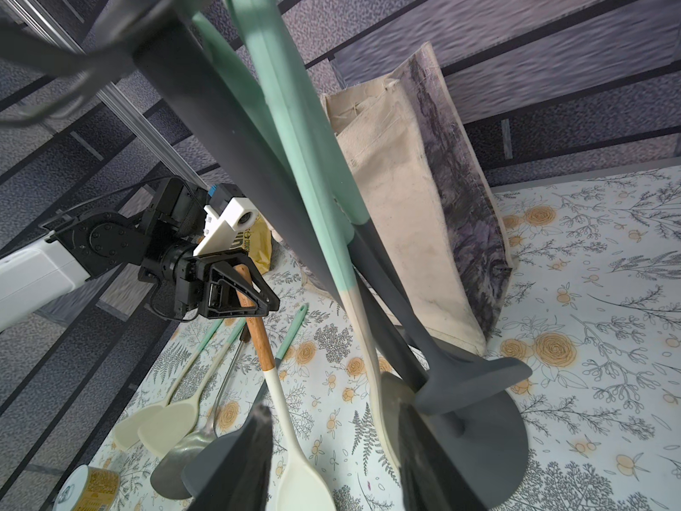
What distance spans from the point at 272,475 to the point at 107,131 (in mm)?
802

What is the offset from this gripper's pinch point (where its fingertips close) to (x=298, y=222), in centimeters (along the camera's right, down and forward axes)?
(-1.6, -6.5, 2.9)

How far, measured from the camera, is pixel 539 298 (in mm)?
383

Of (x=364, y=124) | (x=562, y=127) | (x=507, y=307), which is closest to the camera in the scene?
(x=364, y=124)

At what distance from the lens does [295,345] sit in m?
0.534

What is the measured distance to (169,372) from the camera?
66.5 centimetres

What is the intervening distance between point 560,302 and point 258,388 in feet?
1.572

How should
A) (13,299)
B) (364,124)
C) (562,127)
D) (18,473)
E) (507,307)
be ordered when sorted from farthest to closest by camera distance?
(18,473) > (562,127) > (507,307) > (13,299) > (364,124)

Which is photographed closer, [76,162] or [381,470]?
[381,470]

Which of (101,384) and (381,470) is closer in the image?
(381,470)

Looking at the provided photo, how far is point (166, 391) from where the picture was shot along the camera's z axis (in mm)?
631

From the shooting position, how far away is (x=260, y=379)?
1.711ft

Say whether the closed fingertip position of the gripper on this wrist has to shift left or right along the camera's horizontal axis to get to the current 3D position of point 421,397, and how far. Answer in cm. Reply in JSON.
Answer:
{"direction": "right", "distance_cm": 5.9}

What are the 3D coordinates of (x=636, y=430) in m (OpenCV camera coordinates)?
(0.275, 0.152, 0.274)

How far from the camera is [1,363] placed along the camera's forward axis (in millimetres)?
538

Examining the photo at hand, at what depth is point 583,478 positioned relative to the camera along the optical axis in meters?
0.270

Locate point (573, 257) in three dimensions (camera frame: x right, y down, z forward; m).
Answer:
(0.312, 0.003, 0.395)

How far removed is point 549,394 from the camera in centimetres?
31.9

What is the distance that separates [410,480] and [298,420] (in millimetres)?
409

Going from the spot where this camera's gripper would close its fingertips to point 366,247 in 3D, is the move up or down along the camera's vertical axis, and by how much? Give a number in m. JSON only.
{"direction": "up", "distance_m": 0.055}

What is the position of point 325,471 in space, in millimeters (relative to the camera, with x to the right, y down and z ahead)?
(-20, 267, 376)

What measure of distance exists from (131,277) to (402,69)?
2.568ft

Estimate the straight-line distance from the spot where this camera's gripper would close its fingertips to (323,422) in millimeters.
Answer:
369

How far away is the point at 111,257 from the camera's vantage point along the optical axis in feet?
1.029

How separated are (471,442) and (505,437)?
0.034 m

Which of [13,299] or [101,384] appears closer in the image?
[13,299]

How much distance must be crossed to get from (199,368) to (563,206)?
2.420 ft
